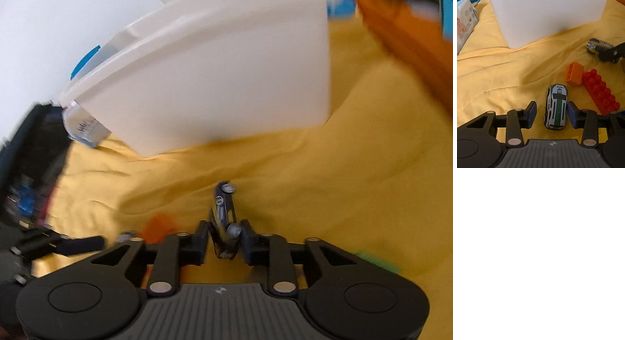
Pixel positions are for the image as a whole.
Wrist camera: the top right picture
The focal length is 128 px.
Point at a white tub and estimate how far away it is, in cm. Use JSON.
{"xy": [545, 5], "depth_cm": 18.4}
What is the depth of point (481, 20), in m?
0.294
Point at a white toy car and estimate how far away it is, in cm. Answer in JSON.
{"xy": [556, 107], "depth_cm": 14.9}
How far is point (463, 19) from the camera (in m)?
0.230
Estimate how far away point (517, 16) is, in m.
0.178
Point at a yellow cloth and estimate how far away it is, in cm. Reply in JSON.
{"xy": [483, 77], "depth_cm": 19.8}
